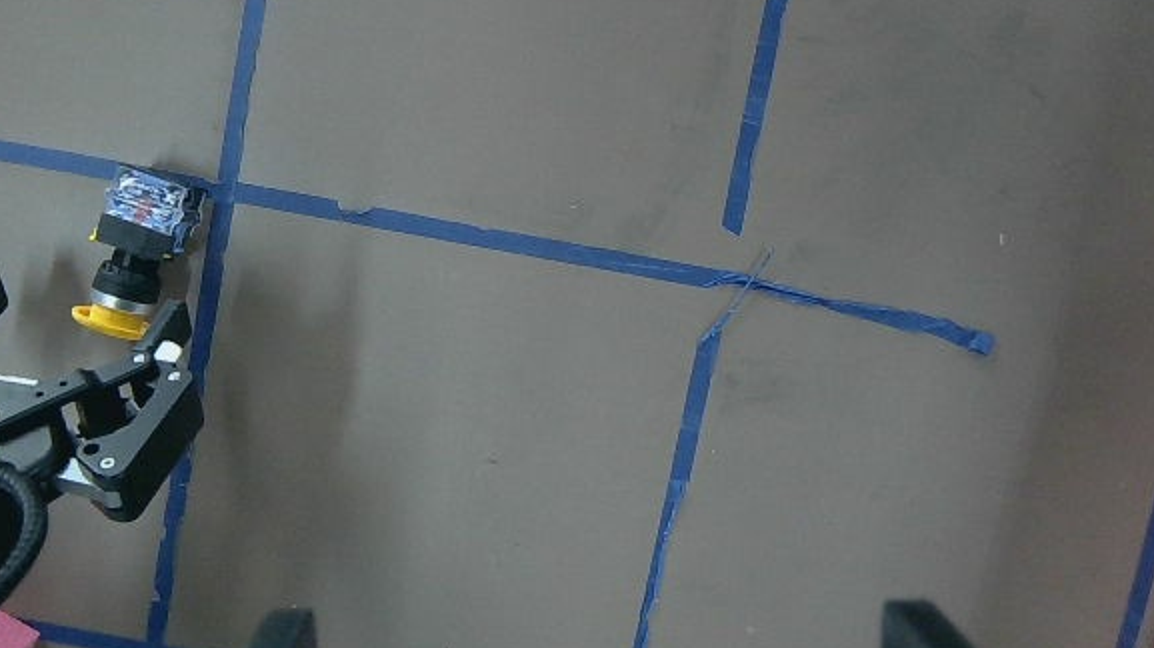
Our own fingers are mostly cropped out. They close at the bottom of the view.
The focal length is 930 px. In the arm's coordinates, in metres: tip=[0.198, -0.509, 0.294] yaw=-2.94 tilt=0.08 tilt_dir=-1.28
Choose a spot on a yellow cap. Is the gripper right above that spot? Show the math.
Yellow cap: at (123, 325)
Where the gripper would land: (558, 396)
Offset right in the image: about -0.198 m
Offset up in the image: about 0.040 m
Image right, in the arm's axes = (cos(yaw), sin(yaw)) = (cos(-2.94), sin(-2.94)) = (-0.980, -0.200)
Image up, in the arm's axes = (-sin(yaw), cos(yaw)) = (0.200, -0.980)
Move = offset right * image right + offset up * image up = -0.198 * (-0.980, -0.200) + 0.040 * (0.200, -0.980) = (0.202, 0.000) m
New position = tip + move = (0.198, -0.509) + (0.202, 0.000) = (0.400, -0.509) m
Length of the move = sqrt(0.202^2 + 0.000^2) = 0.202 m
Lined up (within 0.02 m)? 0.202 >= 0.02, so no
